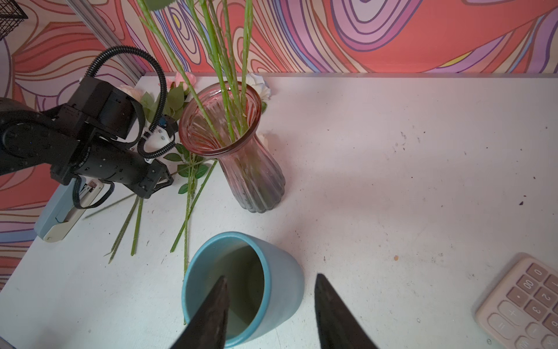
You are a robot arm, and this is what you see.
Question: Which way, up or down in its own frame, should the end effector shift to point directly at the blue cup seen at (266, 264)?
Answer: down

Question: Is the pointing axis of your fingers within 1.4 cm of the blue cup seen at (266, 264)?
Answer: No.

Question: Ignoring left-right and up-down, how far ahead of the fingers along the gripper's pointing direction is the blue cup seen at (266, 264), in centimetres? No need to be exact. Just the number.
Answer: 4

